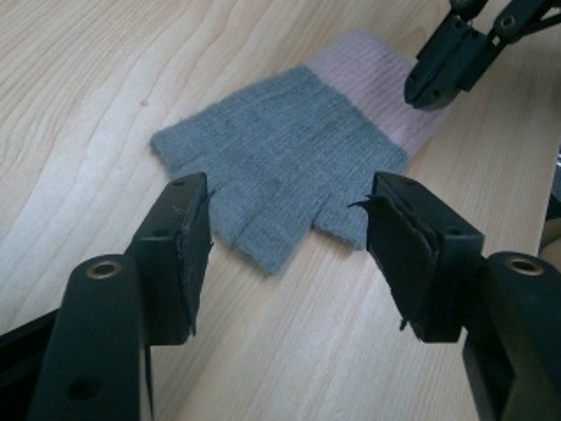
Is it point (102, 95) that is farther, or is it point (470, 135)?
point (470, 135)

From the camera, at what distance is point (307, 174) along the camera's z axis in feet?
0.673

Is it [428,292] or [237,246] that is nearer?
[428,292]

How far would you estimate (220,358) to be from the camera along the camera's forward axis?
0.166 metres

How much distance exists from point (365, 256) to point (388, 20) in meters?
0.178

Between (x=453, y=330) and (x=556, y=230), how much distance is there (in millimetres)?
270

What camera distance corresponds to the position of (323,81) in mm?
235

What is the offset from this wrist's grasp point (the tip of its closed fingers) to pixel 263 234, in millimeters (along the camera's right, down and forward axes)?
(-9, 16, 80)

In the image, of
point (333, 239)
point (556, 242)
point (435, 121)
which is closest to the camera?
point (333, 239)

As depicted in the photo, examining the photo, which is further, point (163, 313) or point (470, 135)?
point (470, 135)

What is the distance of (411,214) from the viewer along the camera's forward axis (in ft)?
0.290

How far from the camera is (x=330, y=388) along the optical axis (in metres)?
0.172

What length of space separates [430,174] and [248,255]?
12.2 centimetres

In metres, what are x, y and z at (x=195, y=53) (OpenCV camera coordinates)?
(-0.051, -0.094, 0.225)

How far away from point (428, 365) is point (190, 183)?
0.497 ft

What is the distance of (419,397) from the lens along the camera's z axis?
0.180m

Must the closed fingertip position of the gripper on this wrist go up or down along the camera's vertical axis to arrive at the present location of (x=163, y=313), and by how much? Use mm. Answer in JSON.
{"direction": "down", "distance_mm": 27}

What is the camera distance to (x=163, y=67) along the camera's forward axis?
216 millimetres

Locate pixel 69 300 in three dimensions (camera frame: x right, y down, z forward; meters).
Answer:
(-0.037, 0.016, 0.064)

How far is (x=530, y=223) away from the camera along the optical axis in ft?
0.761

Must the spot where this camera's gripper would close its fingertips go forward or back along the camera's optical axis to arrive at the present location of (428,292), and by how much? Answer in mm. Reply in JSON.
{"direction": "back", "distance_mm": 27}

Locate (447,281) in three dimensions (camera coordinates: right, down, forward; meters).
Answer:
(0.034, 0.015, 0.080)

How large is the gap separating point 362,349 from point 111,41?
21.6cm

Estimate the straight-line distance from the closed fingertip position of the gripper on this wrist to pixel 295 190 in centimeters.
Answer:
9.3

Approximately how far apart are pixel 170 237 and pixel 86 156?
136 millimetres

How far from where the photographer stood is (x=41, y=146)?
0.183 metres

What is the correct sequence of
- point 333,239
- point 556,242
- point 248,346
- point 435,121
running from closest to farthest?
point 248,346 < point 333,239 < point 435,121 < point 556,242
